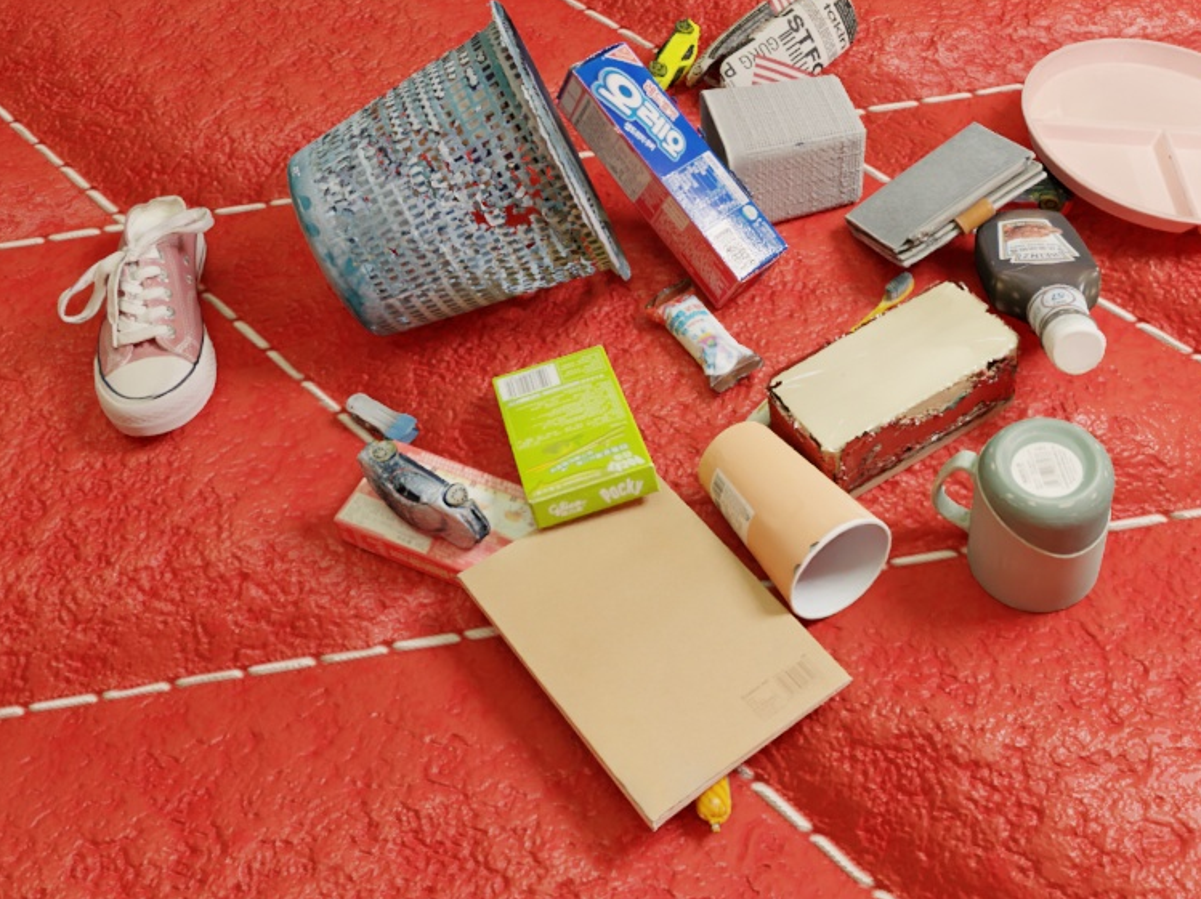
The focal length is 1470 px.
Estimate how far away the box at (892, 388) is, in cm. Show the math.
Endpoints: (795, 448), (1006, 323)
Actual size ≈ 16.8 cm
Size in pixels = √((1006 - 795)² + (448 - 323)²) = 245 px
Depth = focal length · actual size / size in pixels = 1470 · 16.8 / 245 = 100.8 cm
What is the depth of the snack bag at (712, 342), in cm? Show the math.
Endpoints: (664, 288), (740, 379)
Actual size ≈ 8.7 cm
Size in pixels = √((740 - 664)² + (379 - 288)²) = 119 px
Depth = focal length · actual size / size in pixels = 1470 · 8.7 / 119 = 107.5 cm
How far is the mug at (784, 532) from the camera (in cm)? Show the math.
Endpoints: (702, 455), (867, 591)
Actual size ≈ 13.8 cm
Size in pixels = √((867 - 702)² + (591 - 455)²) = 214 px
Depth = focal length · actual size / size in pixels = 1470 · 13.8 / 214 = 94.8 cm
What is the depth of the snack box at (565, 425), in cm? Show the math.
Endpoints: (549, 360), (599, 512)
Actual size ≈ 10.9 cm
Size in pixels = √((599 - 549)² + (512 - 360)²) = 160 px
Depth = focal length · actual size / size in pixels = 1470 · 10.9 / 160 = 100.1 cm
